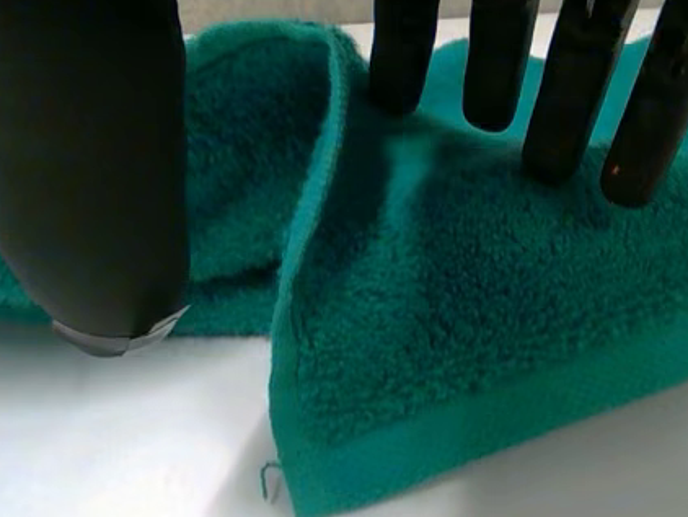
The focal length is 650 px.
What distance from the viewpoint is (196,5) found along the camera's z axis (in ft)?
2.484

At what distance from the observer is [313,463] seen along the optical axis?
0.408ft

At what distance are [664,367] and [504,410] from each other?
0.043m

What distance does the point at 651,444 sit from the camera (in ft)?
0.442

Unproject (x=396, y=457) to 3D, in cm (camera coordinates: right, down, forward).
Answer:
(1.1, 3.9, 12.6)

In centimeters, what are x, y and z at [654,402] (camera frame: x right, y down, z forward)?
(7.1, 3.3, 14.0)

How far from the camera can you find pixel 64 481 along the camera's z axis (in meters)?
0.152

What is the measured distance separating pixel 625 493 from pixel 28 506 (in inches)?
5.10

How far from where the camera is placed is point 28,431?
17.0 centimetres

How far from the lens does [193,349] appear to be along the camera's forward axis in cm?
19.2

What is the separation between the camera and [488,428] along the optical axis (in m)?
0.130

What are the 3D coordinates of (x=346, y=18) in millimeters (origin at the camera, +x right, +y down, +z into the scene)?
(4, -262, 710)

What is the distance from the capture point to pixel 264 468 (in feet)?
0.469

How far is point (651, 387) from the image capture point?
0.141 metres
